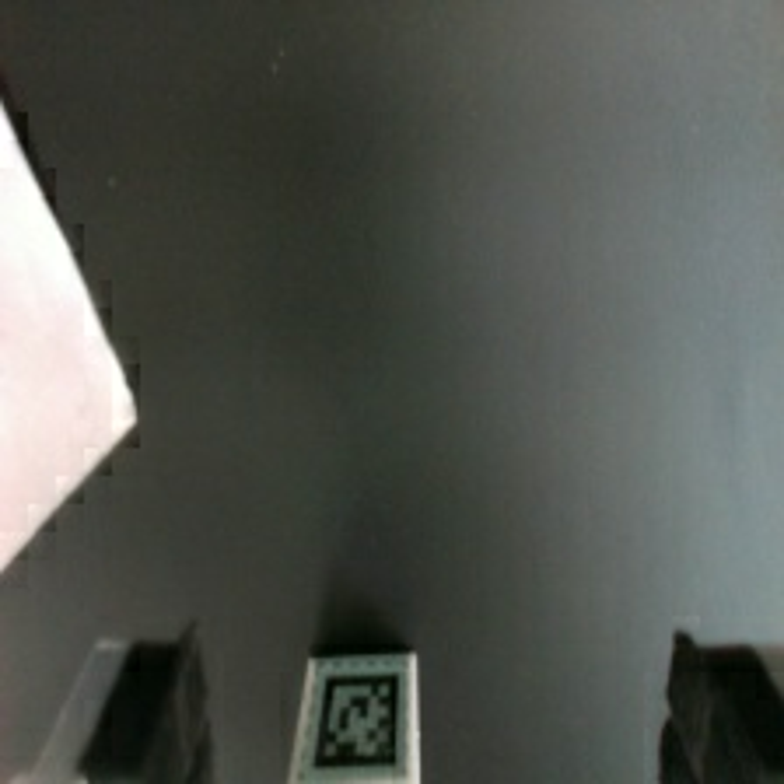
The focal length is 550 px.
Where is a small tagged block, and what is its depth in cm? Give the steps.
Pixel: (358, 715)
Edge pixels: (299, 719), (418, 719)
Span in pixels = 418 - 299 = 119 px
Actual span ~ 3.1 cm
Distance from the camera = focal length * actual span / span in pixels = 550 * 3.1 / 119 = 14.3 cm
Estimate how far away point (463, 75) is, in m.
0.129
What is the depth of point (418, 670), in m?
0.157
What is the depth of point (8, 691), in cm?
16.2
